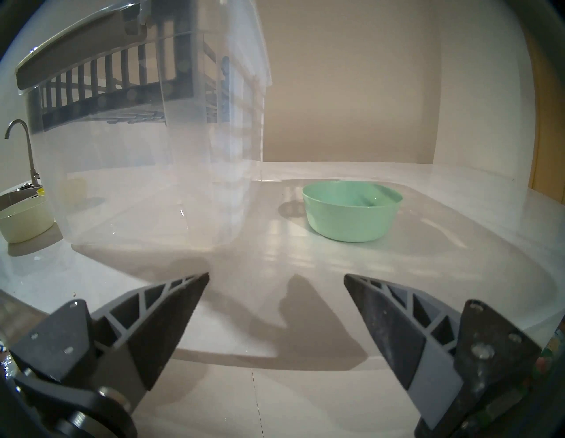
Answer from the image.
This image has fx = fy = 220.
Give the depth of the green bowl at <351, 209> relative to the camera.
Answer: roughly 20.5 centimetres
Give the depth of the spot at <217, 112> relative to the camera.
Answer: roughly 17.1 centimetres
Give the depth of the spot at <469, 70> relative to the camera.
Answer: roughly 75.9 centimetres
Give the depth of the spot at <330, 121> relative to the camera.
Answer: roughly 108.0 centimetres
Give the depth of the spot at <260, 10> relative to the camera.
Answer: roughly 88.8 centimetres
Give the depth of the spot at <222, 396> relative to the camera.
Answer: roughly 9.4 centimetres
